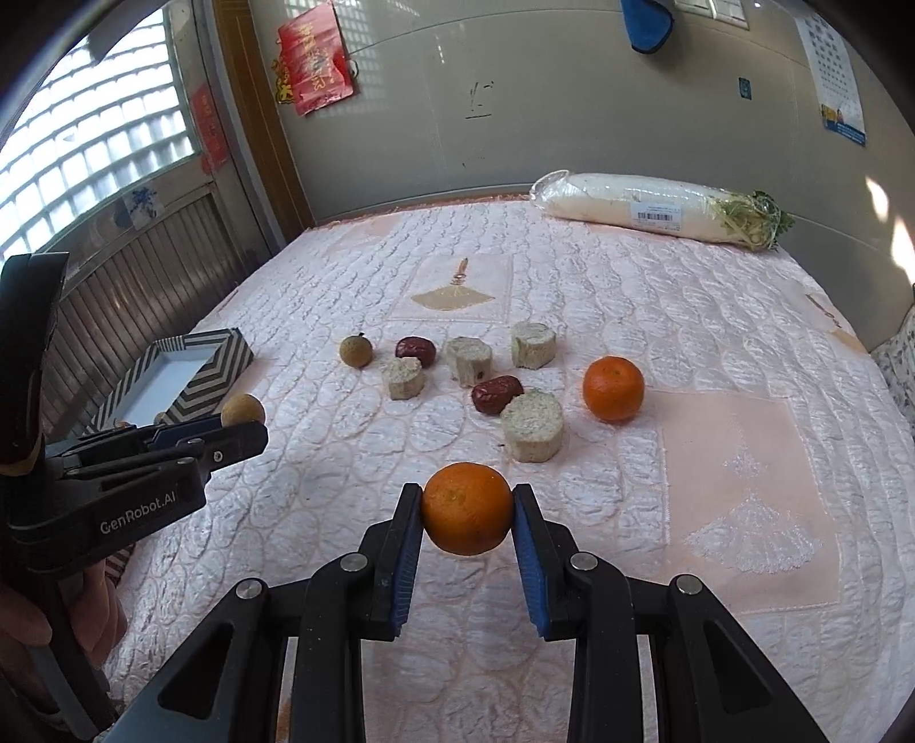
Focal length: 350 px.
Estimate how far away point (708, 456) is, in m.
0.147
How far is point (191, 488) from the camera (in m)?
0.092
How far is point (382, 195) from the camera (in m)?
0.690
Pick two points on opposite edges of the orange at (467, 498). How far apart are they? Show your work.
True size ~ 3.1 cm
Opposite edges: (467, 462), (467, 555)
Size in pixels = 555 - 462 = 93 px
